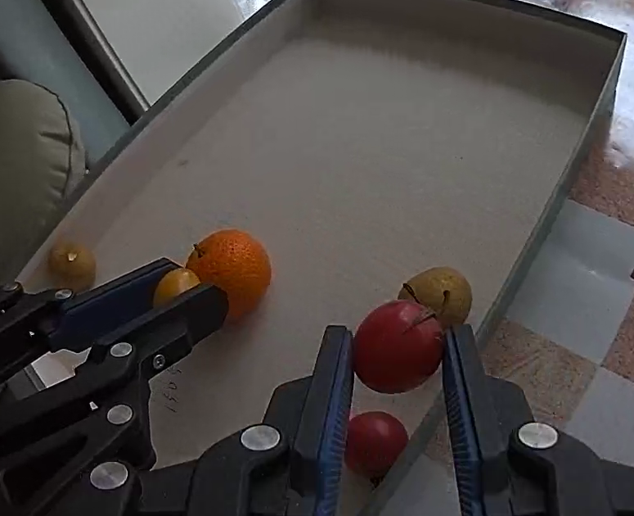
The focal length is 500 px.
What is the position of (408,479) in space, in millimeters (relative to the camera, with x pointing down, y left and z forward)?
(79, -30, 164)

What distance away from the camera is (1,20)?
600 millimetres

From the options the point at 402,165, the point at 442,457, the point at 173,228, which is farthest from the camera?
the point at 173,228

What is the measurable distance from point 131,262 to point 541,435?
0.223 m

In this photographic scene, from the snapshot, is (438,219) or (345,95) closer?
(438,219)

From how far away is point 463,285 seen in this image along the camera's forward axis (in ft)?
0.562

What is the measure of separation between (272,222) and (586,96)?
170 millimetres

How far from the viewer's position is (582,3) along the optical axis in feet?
0.854

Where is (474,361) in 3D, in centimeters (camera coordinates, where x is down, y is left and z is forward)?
(2.2, -3.2, 9.8)

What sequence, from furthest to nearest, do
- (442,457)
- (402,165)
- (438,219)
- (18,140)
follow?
(18,140), (402,165), (438,219), (442,457)

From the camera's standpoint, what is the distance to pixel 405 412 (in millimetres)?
175

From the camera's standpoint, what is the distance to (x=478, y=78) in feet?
0.806

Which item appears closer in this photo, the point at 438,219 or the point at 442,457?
the point at 442,457

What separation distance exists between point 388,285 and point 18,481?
0.154m

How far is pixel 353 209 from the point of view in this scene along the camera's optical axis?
228mm

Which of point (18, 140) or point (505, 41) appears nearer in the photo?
point (505, 41)

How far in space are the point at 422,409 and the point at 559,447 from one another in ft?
0.347

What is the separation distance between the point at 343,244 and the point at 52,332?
4.96 inches

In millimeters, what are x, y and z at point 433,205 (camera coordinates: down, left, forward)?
(-23, -51, 216)

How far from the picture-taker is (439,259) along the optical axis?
0.203 m

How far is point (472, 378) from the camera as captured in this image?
9.3 centimetres

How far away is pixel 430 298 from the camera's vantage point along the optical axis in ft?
0.560

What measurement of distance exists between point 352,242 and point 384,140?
0.196 ft
